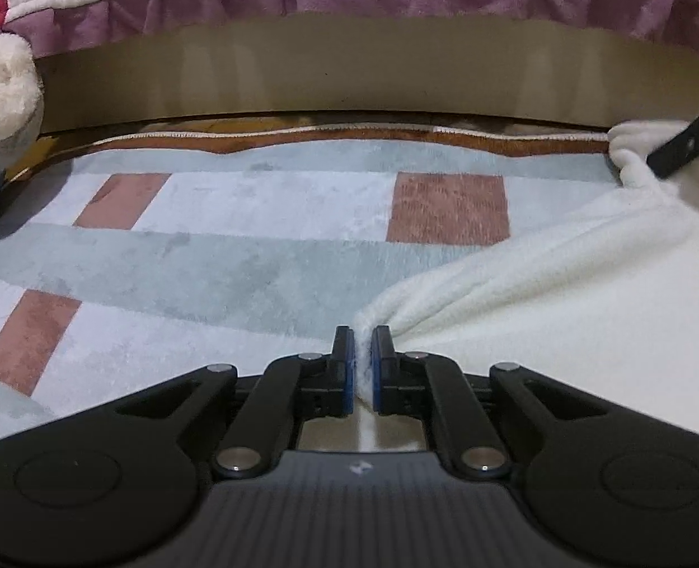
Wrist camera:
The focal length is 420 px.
camera to the white fleece garment at (x=577, y=297) distance pls
(in millimetres) Just the number.
Answer: 165
camera to the spot at pixel (x=605, y=14) distance pls
(in millimetres) Just the number.
Answer: 203
camera to the spot at pixel (x=374, y=62) distance pls
(in millimetres) Just the number.
Answer: 291
camera to the spot at pixel (x=189, y=178) distance pls
(in millimetres) Just the number.
Answer: 289
camera to the spot at pixel (x=602, y=330) distance pls
(in millimetres) Just the number.
Answer: 156
camera to the spot at pixel (x=182, y=352) distance pls
(in millimetres) Just the number.
Answer: 190
What's the depth of the spot at pixel (x=262, y=114) in this frame, in millimetres? Just the number.
Answer: 343
